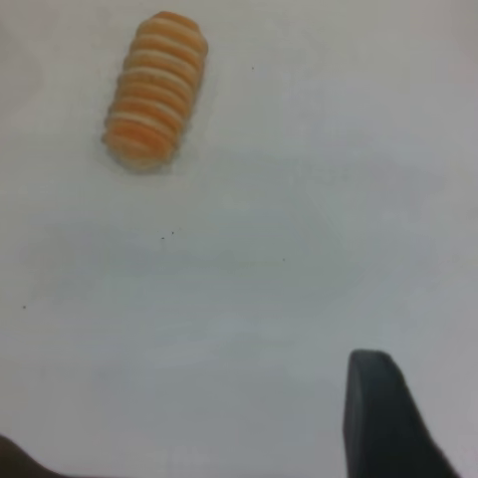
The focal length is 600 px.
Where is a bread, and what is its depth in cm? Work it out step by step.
Position in the image: (160, 79)
Edges: (118, 79), (194, 104)
Apparent size = sqrt((194 - 118)**2 + (104 - 79)**2) = 80 px
Real size ~ 6.4 cm
Depth = focal length * real size / apparent size = 600 * 6.4 / 80 = 48.0 cm
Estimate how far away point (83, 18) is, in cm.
56.5
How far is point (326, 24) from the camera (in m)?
0.569
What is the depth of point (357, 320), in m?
0.443
